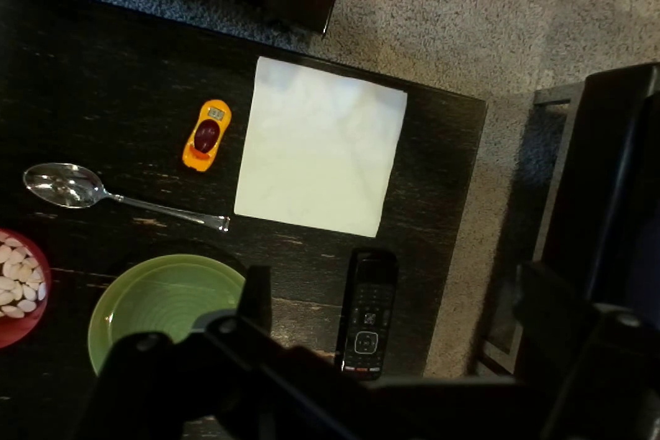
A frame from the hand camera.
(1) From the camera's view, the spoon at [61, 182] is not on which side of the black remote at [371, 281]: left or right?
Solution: right
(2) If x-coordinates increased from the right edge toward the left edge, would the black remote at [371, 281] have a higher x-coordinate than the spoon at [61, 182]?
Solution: no
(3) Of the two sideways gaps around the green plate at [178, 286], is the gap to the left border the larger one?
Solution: no
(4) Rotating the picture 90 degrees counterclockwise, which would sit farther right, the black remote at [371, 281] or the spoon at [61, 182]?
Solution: the black remote
